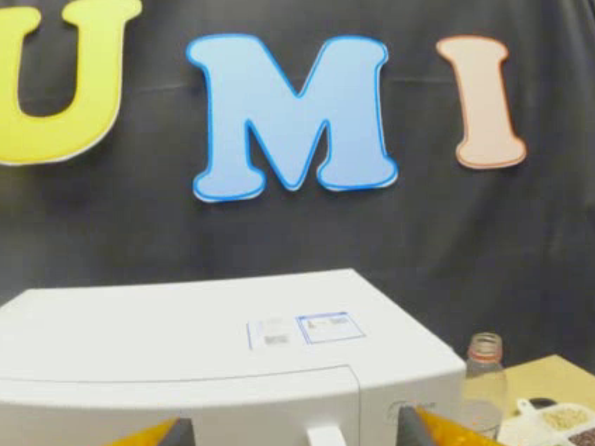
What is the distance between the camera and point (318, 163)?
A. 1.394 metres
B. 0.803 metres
B.
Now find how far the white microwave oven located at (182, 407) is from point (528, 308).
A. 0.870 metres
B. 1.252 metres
A.
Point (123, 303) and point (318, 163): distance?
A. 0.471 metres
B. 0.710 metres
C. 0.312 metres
A.
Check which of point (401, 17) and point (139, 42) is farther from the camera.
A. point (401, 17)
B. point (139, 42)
A.
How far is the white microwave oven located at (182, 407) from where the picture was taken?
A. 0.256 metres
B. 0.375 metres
A.
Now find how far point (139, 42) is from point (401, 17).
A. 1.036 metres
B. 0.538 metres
B.
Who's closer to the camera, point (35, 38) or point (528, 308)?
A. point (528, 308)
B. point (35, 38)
B.
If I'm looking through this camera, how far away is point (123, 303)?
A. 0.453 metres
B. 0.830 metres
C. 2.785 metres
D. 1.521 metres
A.
